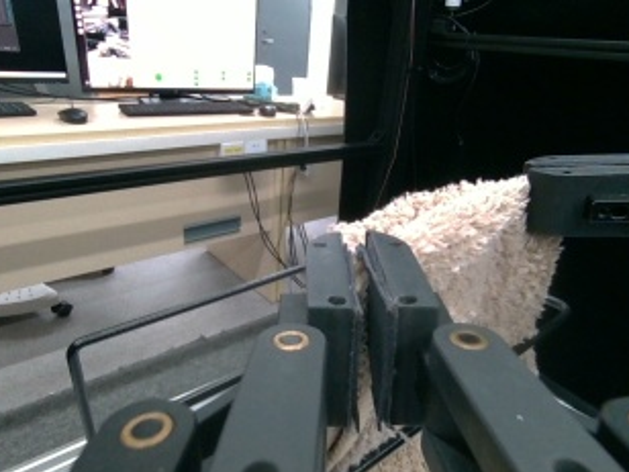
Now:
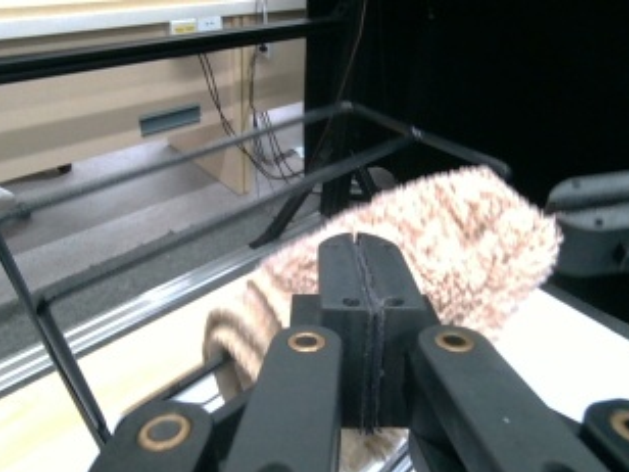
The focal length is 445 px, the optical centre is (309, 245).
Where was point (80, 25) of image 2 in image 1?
[141, 146]
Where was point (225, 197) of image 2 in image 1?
[258, 304]
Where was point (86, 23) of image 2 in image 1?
[147, 145]
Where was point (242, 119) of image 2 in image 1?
[279, 230]
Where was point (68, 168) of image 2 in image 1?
[111, 271]
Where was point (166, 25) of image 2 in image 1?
[217, 147]
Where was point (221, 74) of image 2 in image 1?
[263, 189]
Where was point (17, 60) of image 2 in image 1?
[83, 176]
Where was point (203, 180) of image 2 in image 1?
[237, 287]
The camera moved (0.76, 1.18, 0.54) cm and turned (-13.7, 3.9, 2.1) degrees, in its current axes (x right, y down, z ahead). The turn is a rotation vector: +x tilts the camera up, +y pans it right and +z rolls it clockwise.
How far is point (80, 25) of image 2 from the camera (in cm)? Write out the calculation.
In image 1: (141, 146)
Lens distortion: small
Without the rotation = (141, 146) rotated by (13.7, -3.9, -2.1) degrees = (82, 28)
Disparity in y = 28 - 25 = 3 px, too small to triangulate
Depth by eye: about 108.2 cm
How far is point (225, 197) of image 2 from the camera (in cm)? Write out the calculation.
In image 1: (258, 304)
Lens distortion: small
Without the rotation = (258, 304) rotated by (13.7, -3.9, -2.1) degrees = (227, 200)
Disparity in y = 200 - 197 = 3 px, too small to triangulate
Depth by eye: about 179.1 cm
